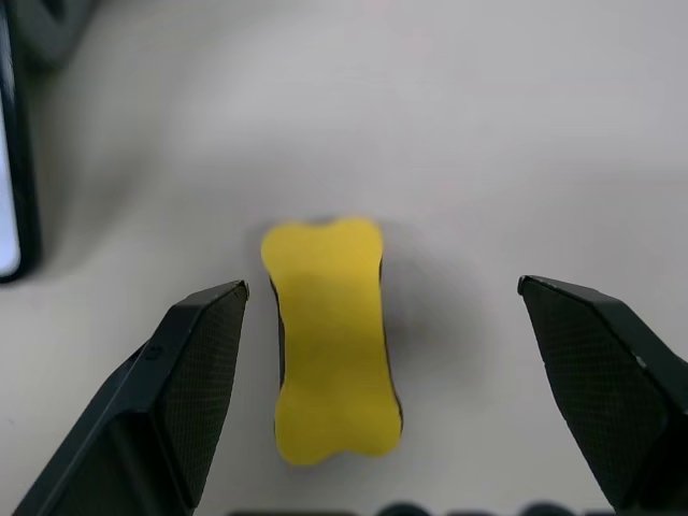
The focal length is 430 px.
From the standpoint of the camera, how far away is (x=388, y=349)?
0.144 meters

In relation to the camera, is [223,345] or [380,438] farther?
[380,438]

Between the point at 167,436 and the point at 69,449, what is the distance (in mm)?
12

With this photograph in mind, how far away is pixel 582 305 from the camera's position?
0.078 meters

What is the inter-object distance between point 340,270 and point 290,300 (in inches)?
0.70

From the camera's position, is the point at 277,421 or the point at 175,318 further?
the point at 277,421

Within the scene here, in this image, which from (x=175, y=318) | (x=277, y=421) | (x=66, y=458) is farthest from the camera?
(x=277, y=421)

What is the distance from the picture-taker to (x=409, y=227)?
0.154 metres

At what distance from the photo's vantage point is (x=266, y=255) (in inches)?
5.17

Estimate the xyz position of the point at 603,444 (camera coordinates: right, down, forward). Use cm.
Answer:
(4.6, 3.2, 7.3)

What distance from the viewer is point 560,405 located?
0.087 m

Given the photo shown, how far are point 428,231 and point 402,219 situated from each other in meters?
0.010

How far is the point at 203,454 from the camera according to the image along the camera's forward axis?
74 mm

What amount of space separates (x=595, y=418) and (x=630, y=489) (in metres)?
0.012

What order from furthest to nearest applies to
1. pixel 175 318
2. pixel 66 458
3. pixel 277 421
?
pixel 277 421, pixel 175 318, pixel 66 458

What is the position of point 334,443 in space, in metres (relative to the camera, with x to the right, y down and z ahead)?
(-0.001, 0.053, 0.120)

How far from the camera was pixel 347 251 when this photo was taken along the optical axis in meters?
0.134

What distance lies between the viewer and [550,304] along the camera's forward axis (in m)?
0.091

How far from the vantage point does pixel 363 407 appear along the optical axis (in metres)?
0.123

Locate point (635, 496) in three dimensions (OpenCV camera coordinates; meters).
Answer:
(0.046, 0.037, 0.066)

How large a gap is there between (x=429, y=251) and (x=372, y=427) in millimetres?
64

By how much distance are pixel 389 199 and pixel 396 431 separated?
79mm
